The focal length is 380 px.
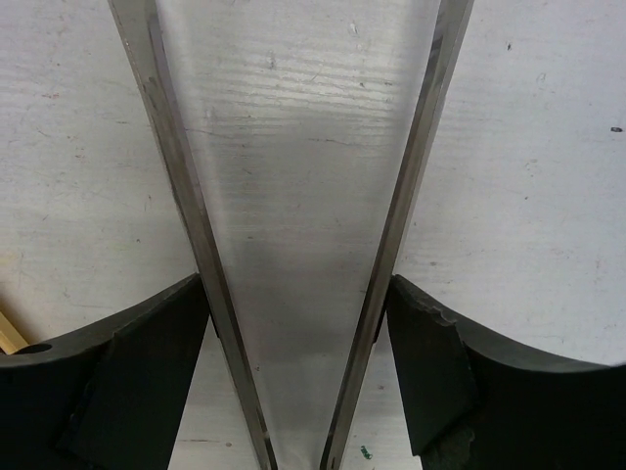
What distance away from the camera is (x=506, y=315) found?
0.157 m

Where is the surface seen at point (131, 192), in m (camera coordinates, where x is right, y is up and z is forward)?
(-0.068, 0.018, 0.142)

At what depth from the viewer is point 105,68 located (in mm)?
131

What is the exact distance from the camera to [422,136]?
13.9 cm

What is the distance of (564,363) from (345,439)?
12.7 centimetres

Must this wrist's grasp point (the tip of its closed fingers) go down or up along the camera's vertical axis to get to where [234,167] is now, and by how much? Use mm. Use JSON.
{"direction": "up", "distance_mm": 43}

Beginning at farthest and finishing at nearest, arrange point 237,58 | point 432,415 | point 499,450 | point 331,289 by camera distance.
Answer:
point 331,289 → point 237,58 → point 432,415 → point 499,450

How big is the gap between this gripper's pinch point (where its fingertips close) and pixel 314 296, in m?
0.010

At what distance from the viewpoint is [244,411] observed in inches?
6.55

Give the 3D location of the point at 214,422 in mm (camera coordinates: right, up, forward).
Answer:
(-43, -80, 167)

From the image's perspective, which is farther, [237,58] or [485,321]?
[485,321]

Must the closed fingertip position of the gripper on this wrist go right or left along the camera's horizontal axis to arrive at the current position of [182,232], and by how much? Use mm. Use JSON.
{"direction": "left", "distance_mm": 44}

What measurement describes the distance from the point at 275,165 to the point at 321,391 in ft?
0.317

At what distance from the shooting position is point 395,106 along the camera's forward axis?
0.136 metres

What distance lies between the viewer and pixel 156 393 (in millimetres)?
102

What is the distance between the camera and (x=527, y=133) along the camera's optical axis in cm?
13.9

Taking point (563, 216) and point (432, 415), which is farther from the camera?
point (563, 216)

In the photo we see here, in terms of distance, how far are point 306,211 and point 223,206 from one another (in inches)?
1.23

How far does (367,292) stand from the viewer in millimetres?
154

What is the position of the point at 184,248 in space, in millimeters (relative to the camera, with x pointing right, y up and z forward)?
(-50, -3, 147)

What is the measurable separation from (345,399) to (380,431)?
24mm

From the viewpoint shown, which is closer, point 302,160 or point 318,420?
point 302,160

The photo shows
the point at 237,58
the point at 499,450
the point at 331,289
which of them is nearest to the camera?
the point at 499,450

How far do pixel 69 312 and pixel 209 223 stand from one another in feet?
0.227

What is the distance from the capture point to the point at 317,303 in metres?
0.154

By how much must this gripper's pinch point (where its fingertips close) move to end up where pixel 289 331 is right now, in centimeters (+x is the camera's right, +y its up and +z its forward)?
(-0.4, -2.1, 0.8)

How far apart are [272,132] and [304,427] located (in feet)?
0.413
